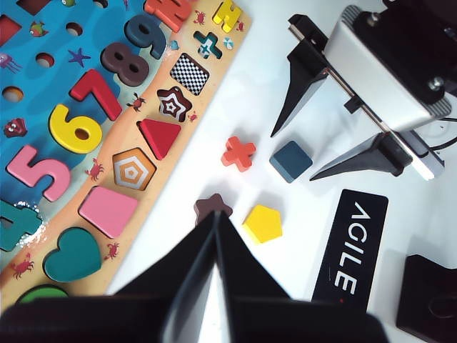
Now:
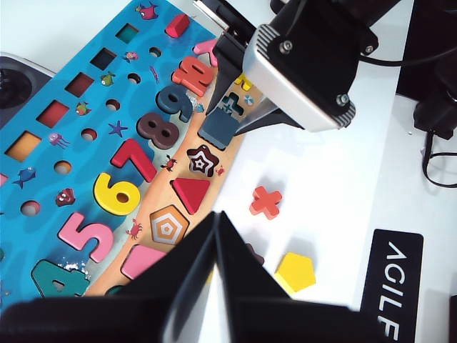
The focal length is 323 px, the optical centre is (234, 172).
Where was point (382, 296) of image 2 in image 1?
[343, 253]
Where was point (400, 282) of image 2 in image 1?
[362, 241]
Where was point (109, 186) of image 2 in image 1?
[67, 120]
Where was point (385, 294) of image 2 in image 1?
[347, 251]
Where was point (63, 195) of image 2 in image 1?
[13, 125]
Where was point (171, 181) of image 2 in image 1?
[138, 122]
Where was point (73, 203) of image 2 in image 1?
[25, 135]
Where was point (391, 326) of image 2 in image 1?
[349, 281]
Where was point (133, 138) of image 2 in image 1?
[97, 70]
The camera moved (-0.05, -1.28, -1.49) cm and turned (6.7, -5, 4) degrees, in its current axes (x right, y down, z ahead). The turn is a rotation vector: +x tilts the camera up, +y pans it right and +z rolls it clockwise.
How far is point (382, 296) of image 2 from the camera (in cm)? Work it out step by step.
In image 1: (343, 253)
Lens distortion: small
Corrected for the turn = (343, 253) rotated by (-6.7, 5, -4) degrees = (387, 289)
Disparity in y = 289 − 296 = -7 px, too small to triangulate
Depth by eye ≈ 34.3 cm
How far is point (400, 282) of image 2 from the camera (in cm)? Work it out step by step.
In image 1: (362, 241)
Lens distortion: small
Corrected for the turn = (362, 241) rotated by (-6.7, 5, -4) degrees = (407, 275)
Disparity in x = 407 − 400 = 7 px, too small to triangulate
Depth by eye ≈ 35.6 cm
